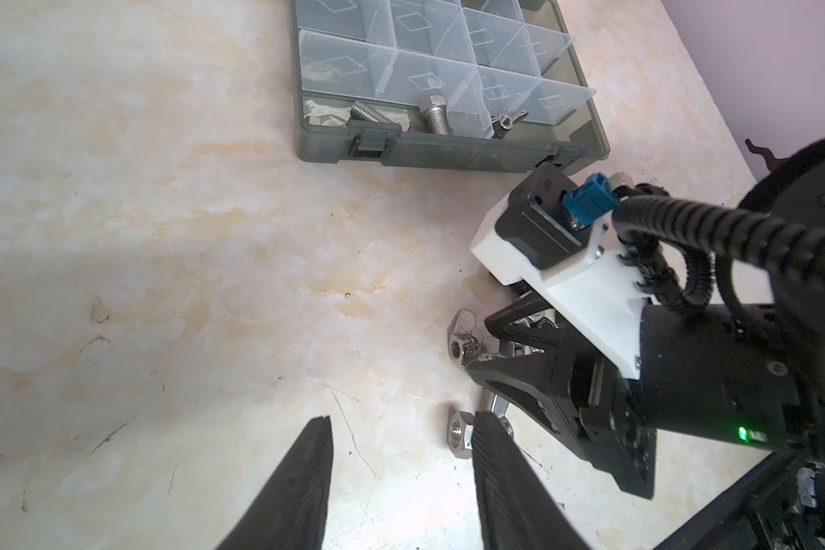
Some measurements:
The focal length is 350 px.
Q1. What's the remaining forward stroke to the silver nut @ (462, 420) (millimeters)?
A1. 97 mm

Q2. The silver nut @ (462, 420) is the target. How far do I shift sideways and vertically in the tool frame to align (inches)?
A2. right by 1.8 in / down by 4.7 in

